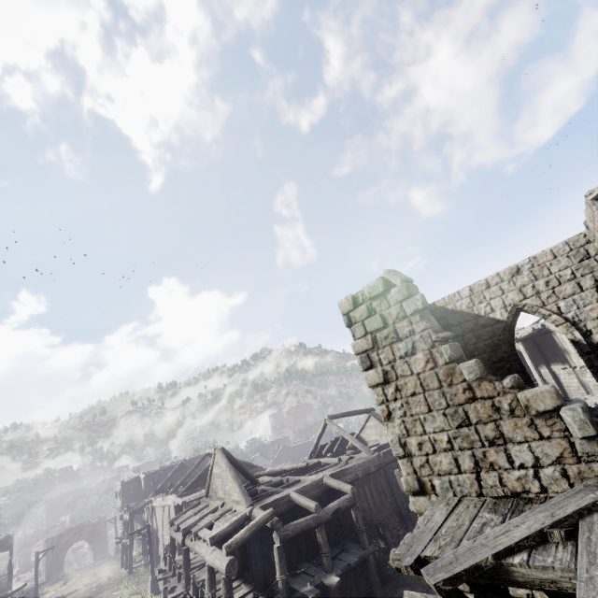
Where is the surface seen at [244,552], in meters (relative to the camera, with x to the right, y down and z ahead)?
(-2.88, 13.38, 15.77)

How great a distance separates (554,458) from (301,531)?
12391mm

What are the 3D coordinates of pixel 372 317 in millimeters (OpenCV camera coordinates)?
(1881, 467, 7668)

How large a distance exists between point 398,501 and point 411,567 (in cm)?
1778

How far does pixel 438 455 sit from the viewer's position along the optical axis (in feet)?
21.0

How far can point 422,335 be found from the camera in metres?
6.77

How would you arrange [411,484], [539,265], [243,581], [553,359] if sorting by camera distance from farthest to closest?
[553,359] > [243,581] > [539,265] > [411,484]

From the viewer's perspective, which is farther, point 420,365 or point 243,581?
point 243,581

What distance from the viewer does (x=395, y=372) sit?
718cm

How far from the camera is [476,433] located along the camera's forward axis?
234 inches

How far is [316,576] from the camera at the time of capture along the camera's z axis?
13008 mm

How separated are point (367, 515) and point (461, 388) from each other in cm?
1605

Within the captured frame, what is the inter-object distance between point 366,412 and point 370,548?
41.3ft

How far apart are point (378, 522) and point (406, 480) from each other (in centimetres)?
1462

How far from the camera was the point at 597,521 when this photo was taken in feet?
13.0

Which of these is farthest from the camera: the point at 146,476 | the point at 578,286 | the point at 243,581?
the point at 146,476

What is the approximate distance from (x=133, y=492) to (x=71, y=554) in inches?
1095

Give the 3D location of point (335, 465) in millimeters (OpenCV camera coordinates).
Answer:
(2596, 11731, 21031)

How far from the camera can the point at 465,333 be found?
36.7 ft

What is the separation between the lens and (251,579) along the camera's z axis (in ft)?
47.1

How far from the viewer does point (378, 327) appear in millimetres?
7504

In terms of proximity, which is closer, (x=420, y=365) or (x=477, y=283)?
(x=420, y=365)

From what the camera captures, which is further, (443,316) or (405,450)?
(443,316)
